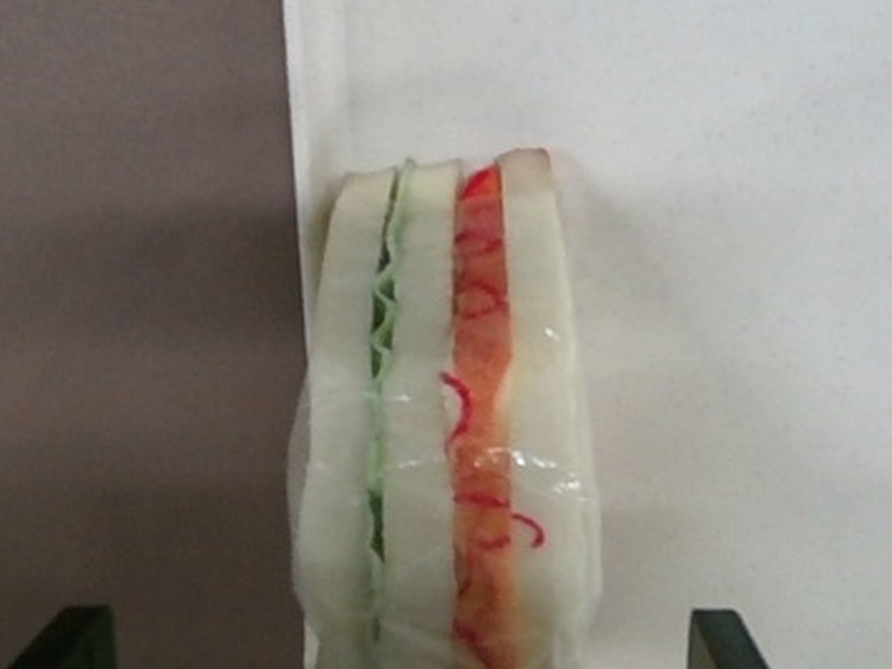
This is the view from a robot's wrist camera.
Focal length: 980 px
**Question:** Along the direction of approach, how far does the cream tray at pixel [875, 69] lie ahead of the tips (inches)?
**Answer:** 2.1 in

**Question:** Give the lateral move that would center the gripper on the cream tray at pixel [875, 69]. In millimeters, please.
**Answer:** right 94 mm

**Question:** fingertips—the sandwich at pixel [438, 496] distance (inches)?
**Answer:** 1.2 in

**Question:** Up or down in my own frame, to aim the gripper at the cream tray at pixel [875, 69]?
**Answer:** up

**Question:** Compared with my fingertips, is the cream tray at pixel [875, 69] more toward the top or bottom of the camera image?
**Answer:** top

